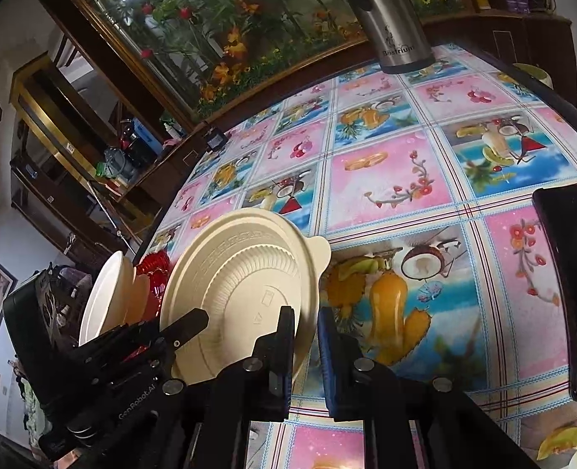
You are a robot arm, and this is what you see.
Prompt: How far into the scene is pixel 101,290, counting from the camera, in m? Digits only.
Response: 0.306

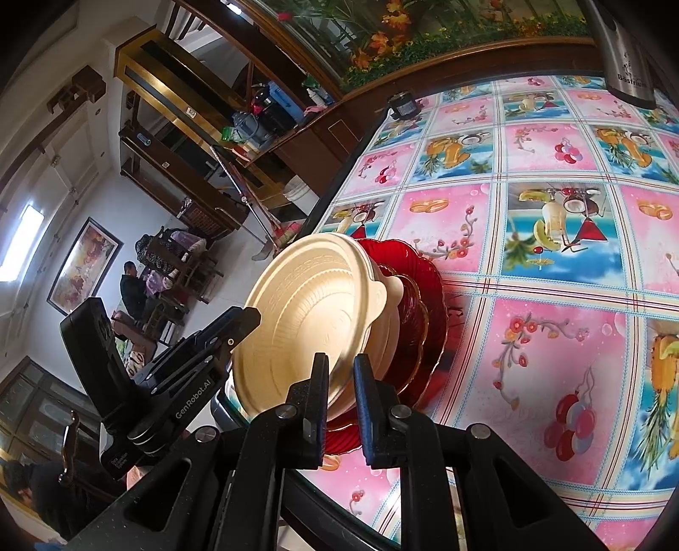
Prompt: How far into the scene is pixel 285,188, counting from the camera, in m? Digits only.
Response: 2.073

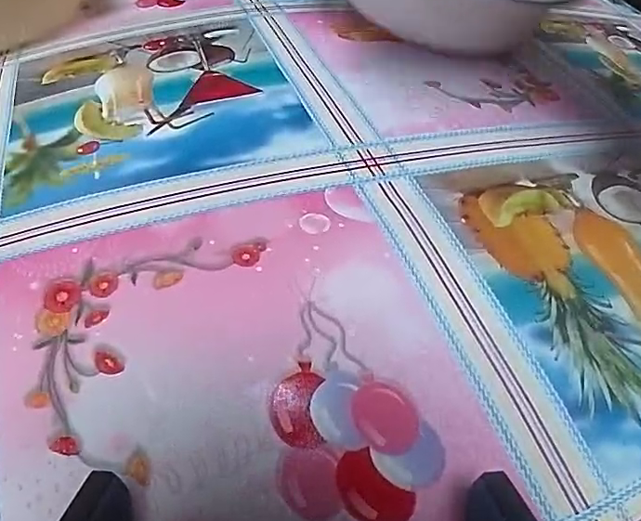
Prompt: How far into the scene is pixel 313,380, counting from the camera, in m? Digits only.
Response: 0.142

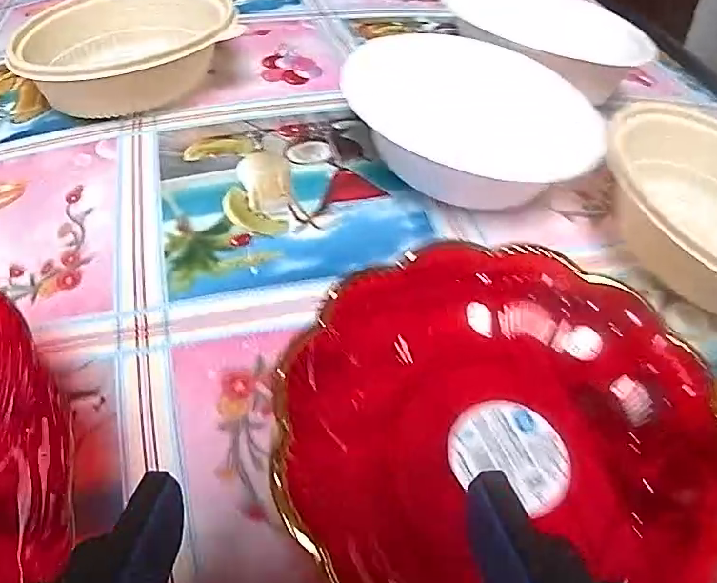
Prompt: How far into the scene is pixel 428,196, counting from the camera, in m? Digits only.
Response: 0.288

